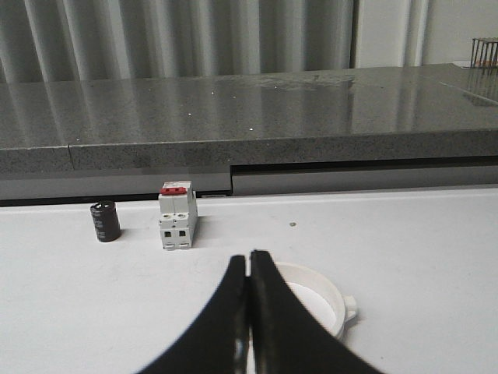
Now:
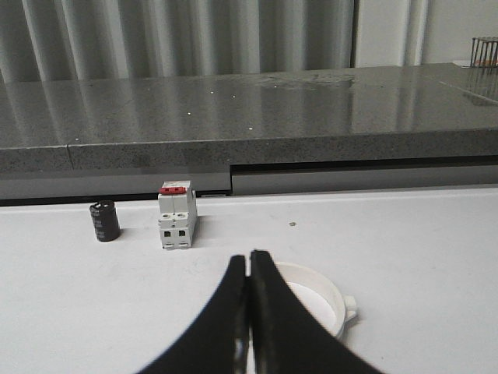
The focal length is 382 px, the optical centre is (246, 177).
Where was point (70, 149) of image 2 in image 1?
[71, 150]
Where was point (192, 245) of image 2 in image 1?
[193, 246]
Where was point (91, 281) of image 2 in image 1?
[92, 281]
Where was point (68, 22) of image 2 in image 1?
[68, 22]
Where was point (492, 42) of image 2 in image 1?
[493, 43]
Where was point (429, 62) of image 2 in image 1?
[430, 63]
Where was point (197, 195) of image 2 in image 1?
[197, 196]
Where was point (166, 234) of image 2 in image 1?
[166, 234]
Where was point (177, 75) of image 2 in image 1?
[177, 76]
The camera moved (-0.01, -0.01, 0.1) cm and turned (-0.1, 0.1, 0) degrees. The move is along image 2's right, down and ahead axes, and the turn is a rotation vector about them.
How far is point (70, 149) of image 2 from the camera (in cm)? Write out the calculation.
Match in image 1: (71, 150)
Lens distortion: small
With the camera's turn undone = (71, 150) rotated by (0.1, -0.1, 0) degrees = (70, 149)
Shift in x = 70 - 70 = 0 px, too small to triangulate
Estimated depth: about 55.0 cm
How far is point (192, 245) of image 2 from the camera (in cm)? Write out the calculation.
Match in image 1: (193, 246)
Lens distortion: small
With the camera's turn undone = (193, 246) rotated by (0.1, -0.1, 0) degrees = (192, 245)
Shift in x = 192 - 192 = 0 px, too small to triangulate
Estimated depth: about 48.0 cm
